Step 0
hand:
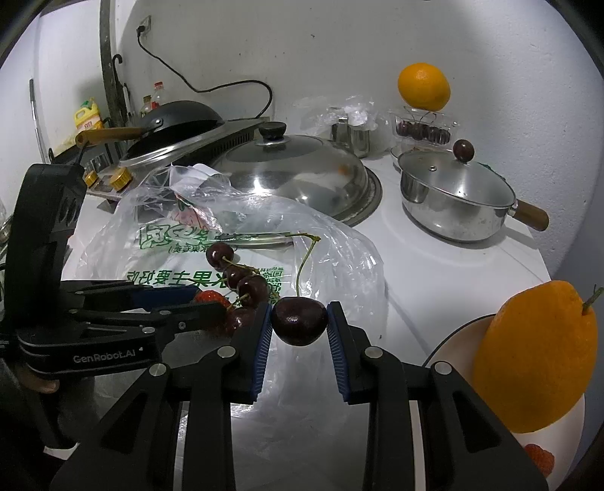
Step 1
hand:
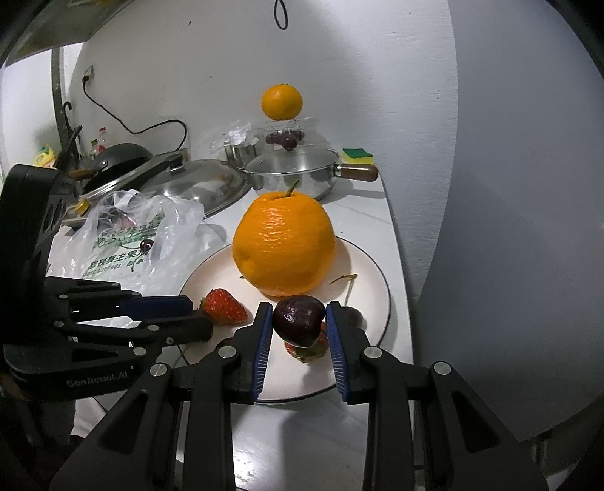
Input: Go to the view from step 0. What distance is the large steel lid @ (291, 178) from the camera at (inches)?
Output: 10.9 in.
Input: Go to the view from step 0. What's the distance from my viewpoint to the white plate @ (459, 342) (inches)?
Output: 4.6 in.
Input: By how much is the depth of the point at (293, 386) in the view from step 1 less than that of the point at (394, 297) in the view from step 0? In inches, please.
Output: 1.9 in.
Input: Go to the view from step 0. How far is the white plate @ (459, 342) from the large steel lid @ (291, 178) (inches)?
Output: 9.7 in.
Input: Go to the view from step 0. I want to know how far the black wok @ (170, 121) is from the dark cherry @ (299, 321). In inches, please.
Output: 22.2 in.
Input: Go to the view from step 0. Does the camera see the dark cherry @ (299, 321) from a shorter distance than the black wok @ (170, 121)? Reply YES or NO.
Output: YES.
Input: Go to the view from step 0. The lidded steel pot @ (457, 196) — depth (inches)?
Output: 7.5 in.
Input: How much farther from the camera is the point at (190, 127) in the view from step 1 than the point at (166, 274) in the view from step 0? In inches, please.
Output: 16.8 in.
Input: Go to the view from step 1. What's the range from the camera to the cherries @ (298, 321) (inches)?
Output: 4.4 in.
